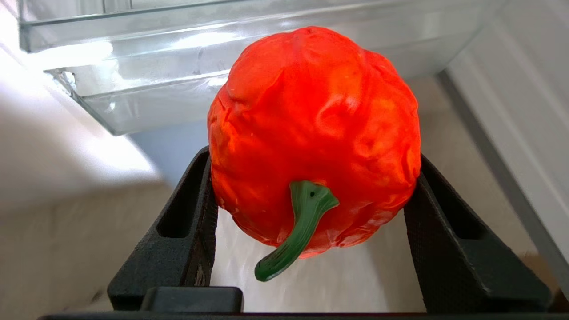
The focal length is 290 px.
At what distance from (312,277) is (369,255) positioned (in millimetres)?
239

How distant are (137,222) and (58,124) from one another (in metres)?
0.56

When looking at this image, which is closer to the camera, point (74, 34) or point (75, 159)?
point (74, 34)

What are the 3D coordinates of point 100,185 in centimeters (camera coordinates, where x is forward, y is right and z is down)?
(102.9, -65.1, 10.2)

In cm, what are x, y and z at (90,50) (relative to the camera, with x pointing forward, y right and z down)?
(22.0, -14.6, -8.0)

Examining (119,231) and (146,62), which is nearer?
(146,62)

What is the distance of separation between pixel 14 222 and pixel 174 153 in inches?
31.44

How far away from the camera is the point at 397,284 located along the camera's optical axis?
108.7cm

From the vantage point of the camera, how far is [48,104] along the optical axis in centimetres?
61.3

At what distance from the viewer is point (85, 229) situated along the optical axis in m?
1.10

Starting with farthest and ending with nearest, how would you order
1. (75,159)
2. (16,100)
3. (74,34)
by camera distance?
(75,159) → (16,100) → (74,34)

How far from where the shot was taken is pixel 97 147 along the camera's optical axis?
0.81 m

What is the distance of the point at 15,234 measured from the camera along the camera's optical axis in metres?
1.07

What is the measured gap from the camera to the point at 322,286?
106.7cm

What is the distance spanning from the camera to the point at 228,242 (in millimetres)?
1125

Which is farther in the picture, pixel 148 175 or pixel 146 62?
pixel 148 175

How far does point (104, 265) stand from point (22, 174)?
42.9 centimetres

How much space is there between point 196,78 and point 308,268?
38.04 inches

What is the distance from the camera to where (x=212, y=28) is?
0.24m

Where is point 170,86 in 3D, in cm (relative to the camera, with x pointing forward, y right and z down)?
(28.2, -11.0, -6.8)

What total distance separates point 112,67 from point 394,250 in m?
1.15

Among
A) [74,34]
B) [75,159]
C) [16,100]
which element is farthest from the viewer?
[75,159]

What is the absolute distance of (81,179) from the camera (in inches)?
37.54
